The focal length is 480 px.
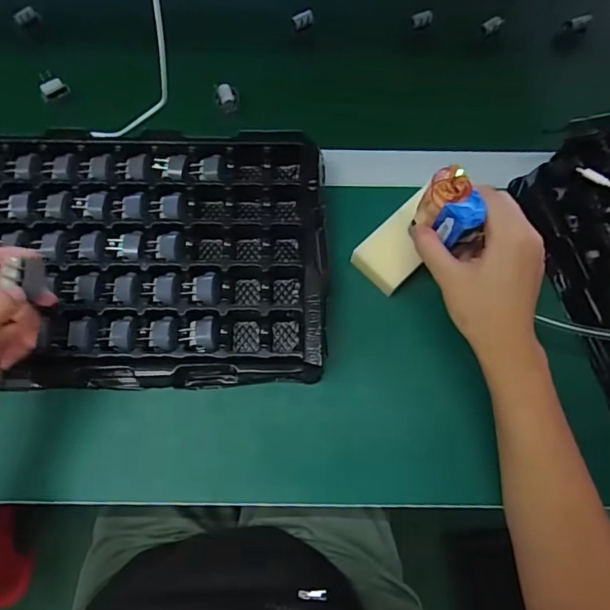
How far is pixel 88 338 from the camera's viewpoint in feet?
1.236

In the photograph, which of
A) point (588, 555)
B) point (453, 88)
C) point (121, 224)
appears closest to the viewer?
point (588, 555)

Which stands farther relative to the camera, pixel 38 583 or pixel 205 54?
pixel 38 583

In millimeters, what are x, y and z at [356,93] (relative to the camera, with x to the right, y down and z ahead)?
(61, -252, 582)

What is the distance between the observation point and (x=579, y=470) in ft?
1.200

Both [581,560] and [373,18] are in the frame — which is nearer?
[581,560]

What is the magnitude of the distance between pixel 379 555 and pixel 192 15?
59.7cm

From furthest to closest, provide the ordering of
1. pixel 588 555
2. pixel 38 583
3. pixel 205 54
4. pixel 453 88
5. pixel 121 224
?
pixel 38 583 → pixel 453 88 → pixel 205 54 → pixel 121 224 → pixel 588 555

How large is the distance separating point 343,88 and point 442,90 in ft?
0.384

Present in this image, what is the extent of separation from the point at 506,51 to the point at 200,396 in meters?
0.505

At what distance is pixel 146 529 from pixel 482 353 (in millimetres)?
397

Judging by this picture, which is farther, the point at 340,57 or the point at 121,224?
the point at 340,57

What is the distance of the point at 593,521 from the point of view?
34.6cm

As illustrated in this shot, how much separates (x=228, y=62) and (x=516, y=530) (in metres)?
0.534

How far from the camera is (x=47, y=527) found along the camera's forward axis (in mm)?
983

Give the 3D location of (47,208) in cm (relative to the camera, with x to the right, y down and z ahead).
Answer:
(-21.9, -8.2, 40.5)

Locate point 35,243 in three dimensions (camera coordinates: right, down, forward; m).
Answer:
(-0.225, -0.051, 0.397)

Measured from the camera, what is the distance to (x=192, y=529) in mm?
523

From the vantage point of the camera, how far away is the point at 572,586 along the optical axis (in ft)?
1.112

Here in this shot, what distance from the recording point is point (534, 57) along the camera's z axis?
56.3cm

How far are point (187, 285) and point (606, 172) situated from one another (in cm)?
36.4

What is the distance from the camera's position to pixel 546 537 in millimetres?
358

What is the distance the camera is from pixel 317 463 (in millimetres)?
411
